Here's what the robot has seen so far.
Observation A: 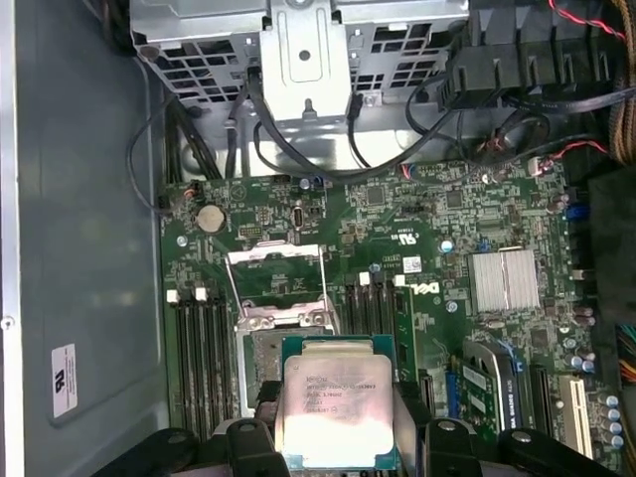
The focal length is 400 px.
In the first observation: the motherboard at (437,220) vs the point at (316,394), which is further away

The motherboard at (437,220).

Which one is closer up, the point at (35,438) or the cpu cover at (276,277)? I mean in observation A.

The point at (35,438).

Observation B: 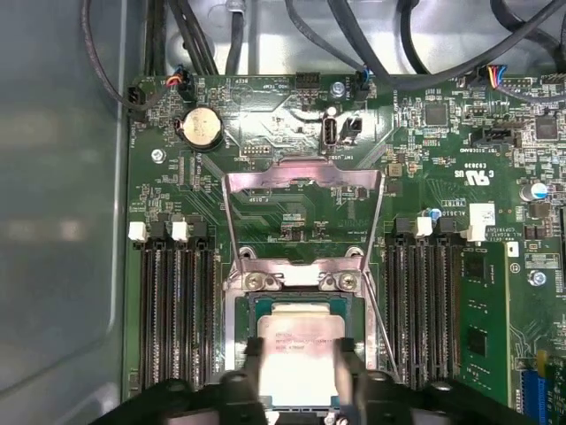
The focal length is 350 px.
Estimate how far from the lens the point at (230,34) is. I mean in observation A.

0.223 meters.

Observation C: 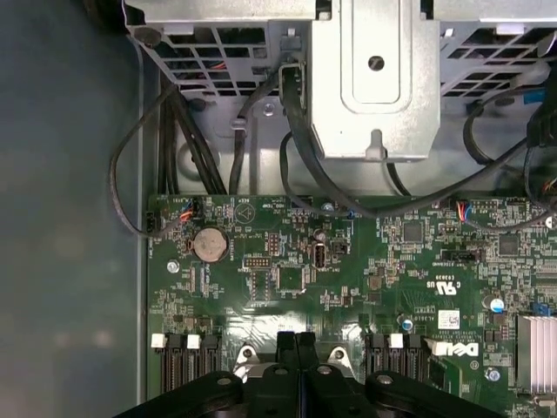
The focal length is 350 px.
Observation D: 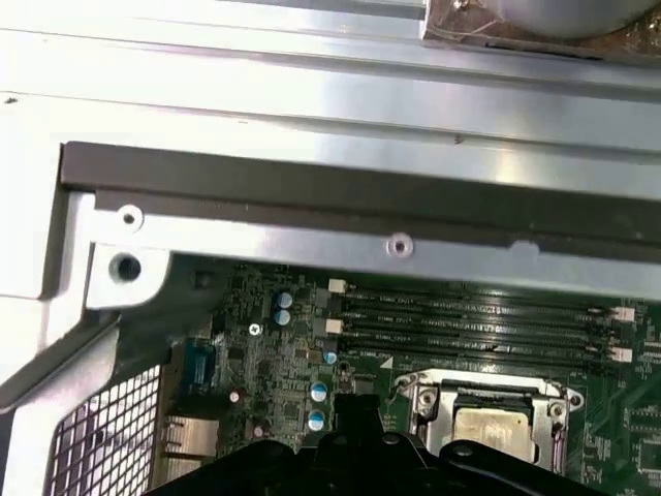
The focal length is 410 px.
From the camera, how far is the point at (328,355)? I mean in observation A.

0.158 meters.

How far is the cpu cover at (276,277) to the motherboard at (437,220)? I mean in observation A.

0.126 meters.

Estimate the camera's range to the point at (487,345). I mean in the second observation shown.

0.151 meters.

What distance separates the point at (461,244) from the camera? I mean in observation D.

0.075 meters.

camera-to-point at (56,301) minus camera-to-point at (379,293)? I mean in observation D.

-0.143 meters.

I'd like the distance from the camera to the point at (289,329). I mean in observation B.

0.166 meters.

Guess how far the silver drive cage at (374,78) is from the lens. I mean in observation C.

0.129 meters.

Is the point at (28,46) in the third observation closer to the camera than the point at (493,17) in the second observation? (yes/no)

Yes.

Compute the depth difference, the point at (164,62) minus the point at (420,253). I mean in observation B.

0.029 meters.

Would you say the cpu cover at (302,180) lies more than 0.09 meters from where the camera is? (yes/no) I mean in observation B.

Yes.

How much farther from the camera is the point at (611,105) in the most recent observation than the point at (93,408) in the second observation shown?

0.101 meters.

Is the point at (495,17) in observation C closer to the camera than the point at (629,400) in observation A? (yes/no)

Yes.

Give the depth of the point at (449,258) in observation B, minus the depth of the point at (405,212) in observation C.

-0.028 meters.

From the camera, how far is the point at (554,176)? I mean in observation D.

0.256 meters.

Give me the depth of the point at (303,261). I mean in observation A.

0.291 meters.

